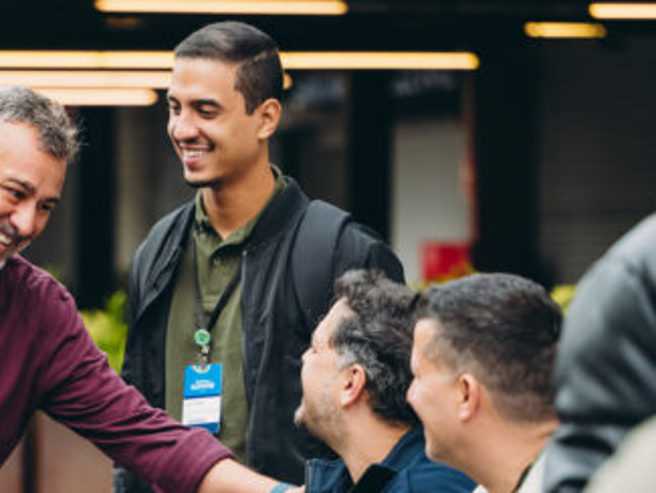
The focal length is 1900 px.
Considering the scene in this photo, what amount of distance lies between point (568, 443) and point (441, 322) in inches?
47.4

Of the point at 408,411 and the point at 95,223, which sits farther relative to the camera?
the point at 95,223

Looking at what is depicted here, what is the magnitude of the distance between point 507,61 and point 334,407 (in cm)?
1534

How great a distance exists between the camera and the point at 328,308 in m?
4.36

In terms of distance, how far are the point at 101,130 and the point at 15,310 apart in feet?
44.9

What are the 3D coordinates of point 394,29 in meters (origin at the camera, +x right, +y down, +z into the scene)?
(0.53, -1.72, 15.09)

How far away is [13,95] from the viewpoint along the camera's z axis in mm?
3758

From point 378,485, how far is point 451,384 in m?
0.60

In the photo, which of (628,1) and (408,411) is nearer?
(408,411)

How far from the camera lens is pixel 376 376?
155 inches

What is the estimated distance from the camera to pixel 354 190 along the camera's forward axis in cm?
1785

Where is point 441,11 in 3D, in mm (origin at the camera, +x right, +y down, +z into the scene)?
(833, -1733, 14073)

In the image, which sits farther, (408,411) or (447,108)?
(447,108)

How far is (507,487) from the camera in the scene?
3.29 m

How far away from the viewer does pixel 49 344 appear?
13.0ft

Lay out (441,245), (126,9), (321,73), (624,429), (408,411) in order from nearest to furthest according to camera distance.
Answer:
(624,429)
(408,411)
(126,9)
(441,245)
(321,73)

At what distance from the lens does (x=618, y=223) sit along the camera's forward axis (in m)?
17.9

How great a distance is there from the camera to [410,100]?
2099 centimetres

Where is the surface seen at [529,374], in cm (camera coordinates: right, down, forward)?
(35, 22, 331)

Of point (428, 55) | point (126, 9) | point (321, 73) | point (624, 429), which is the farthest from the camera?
point (321, 73)

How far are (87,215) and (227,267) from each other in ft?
44.1

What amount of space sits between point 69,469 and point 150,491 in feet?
12.7

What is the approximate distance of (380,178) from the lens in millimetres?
17870
